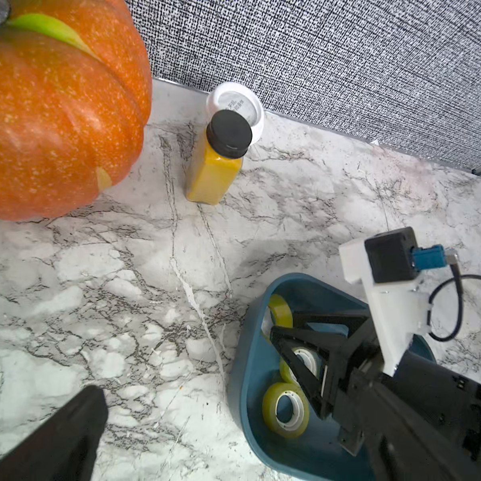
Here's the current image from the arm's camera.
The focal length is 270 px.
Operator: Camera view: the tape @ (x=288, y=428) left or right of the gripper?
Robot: right
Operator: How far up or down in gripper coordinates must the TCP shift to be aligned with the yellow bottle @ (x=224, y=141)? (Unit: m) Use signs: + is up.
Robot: 0.057
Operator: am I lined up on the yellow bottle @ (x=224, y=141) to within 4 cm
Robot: No
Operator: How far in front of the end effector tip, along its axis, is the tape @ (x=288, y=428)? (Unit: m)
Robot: 0.104
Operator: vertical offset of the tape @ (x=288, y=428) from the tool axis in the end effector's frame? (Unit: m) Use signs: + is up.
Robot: -0.192
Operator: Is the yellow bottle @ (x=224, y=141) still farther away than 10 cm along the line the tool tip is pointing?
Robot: Yes
